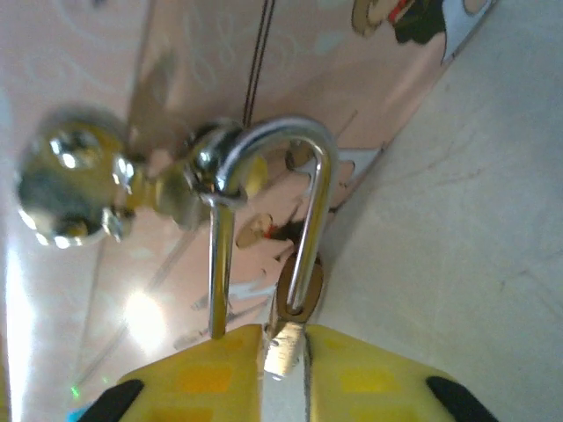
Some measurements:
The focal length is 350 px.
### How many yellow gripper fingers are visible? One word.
Two

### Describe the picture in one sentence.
A yellow two-fingered gripper holds a small shiny metal piece beside a curved metal hook, with a pink patterned surface behind it and a plain grey one to the right.

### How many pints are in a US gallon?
Eight pints

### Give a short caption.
Gripper at a shiny metal hook

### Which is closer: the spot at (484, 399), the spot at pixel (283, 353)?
The spot at (484, 399)

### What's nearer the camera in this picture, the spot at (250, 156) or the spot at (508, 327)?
The spot at (250, 156)

